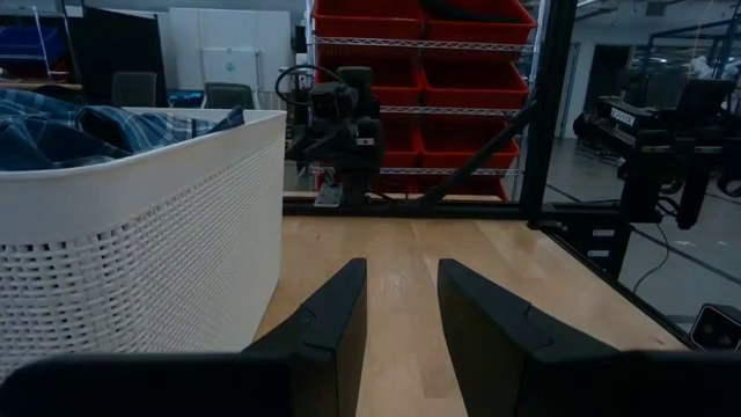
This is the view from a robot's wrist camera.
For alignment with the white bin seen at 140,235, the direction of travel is left.
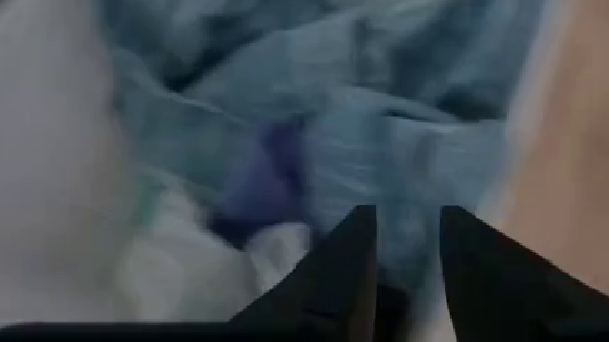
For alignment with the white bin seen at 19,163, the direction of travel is left.
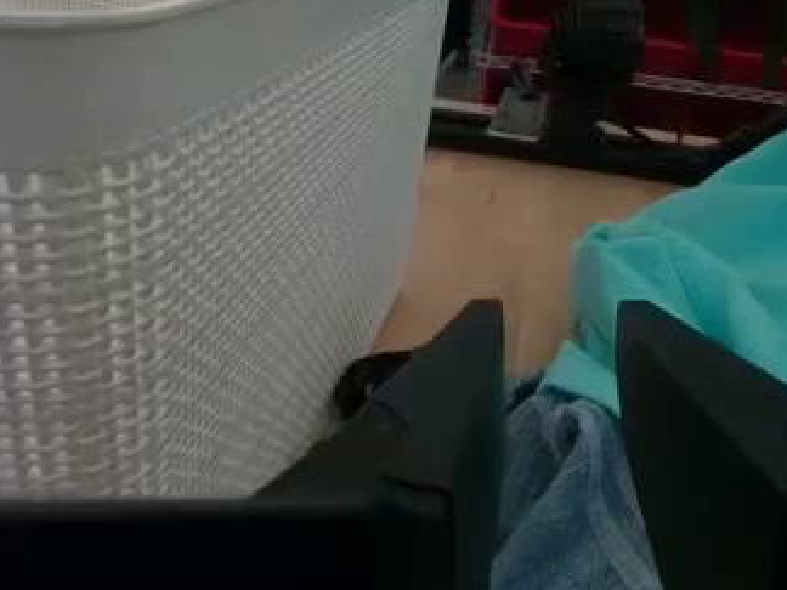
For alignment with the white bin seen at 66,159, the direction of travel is left.
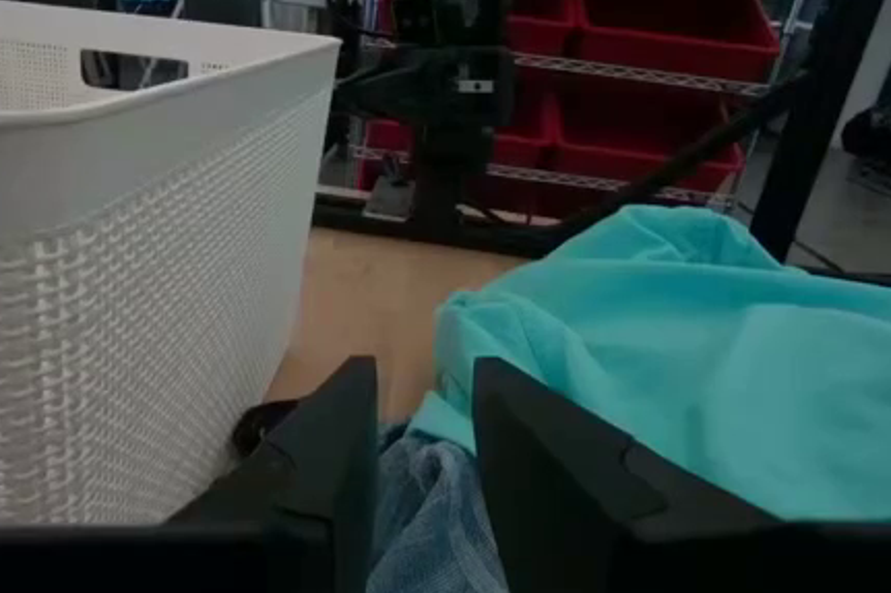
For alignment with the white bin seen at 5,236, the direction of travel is left.
